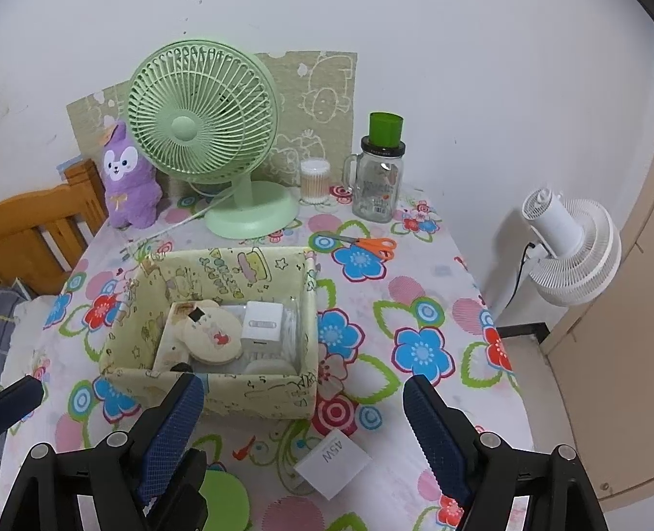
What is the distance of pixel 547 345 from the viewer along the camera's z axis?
1.111 m

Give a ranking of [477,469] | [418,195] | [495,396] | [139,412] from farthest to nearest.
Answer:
[418,195] > [495,396] > [139,412] > [477,469]

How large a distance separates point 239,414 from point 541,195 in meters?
0.704

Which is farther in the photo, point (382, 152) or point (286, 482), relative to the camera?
point (382, 152)

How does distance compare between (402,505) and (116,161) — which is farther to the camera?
(116,161)

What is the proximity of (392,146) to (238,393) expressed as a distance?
0.403 metres

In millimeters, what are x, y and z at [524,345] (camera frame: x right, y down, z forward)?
(969, 351, 1180)

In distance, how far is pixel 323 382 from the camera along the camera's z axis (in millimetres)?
306

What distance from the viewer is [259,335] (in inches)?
10.78

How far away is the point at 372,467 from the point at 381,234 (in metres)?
0.363

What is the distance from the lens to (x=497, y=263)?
0.839 meters

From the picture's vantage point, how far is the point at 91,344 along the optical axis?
0.315 metres

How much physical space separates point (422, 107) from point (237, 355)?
552 mm

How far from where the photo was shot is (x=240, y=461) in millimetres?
236

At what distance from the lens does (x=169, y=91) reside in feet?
0.880

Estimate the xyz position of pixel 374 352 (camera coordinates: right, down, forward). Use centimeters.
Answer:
(5.6, 10.0, 33.5)

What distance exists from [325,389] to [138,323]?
0.215m

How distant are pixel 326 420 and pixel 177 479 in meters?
0.225

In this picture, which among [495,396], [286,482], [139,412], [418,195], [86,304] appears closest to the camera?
[286,482]

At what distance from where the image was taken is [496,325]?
114.2 cm

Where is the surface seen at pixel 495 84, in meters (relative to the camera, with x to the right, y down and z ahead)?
(0.361, -0.391, 0.470)

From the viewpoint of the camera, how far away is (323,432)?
0.265 metres

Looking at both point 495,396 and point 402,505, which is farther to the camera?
point 495,396
